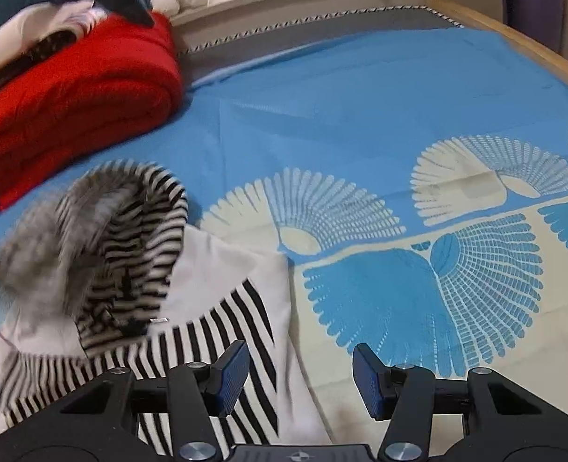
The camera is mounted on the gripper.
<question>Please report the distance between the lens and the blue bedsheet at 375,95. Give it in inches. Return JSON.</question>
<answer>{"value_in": 23.2}</answer>
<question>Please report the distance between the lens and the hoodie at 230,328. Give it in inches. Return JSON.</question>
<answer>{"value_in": 13.2}</answer>
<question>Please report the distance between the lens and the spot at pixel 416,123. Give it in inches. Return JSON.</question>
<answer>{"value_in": 20.1}</answer>
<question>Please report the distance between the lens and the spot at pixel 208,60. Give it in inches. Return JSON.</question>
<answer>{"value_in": 36.6}</answer>
